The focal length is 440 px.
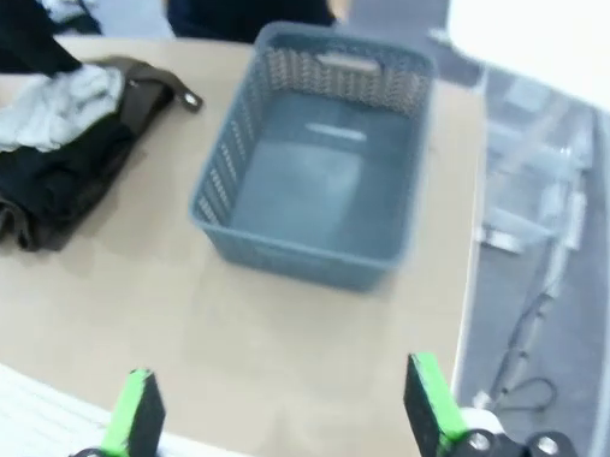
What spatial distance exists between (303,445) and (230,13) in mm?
721

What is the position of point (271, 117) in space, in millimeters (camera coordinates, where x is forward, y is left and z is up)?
(621, 49, 162)

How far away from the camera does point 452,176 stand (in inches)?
23.10

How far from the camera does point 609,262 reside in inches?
57.71

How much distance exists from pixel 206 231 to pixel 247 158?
0.182 metres

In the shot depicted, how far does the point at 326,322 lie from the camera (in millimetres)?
504

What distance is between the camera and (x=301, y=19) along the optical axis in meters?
0.783

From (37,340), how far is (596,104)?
3.298 feet

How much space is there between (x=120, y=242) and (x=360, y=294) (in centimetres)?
31.8

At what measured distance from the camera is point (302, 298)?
516 mm

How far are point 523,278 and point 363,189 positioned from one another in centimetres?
115.8

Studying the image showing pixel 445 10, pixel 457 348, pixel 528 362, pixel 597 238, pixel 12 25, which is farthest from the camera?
pixel 445 10

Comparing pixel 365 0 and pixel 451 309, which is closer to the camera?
pixel 451 309

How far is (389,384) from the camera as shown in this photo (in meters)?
0.474

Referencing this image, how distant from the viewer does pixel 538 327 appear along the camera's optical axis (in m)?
1.375

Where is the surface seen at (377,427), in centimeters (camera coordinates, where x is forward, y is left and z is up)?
(45.4, -8.2, -22.4)

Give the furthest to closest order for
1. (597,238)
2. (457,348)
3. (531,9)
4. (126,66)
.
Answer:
(597,238), (531,9), (126,66), (457,348)

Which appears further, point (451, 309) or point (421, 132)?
point (451, 309)

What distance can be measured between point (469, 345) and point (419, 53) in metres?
1.121

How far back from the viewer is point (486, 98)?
175.2 cm

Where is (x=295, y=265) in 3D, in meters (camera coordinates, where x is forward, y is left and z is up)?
(0.471, 0.010, -0.039)

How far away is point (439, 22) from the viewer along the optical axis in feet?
6.534

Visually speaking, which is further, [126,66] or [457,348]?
[126,66]
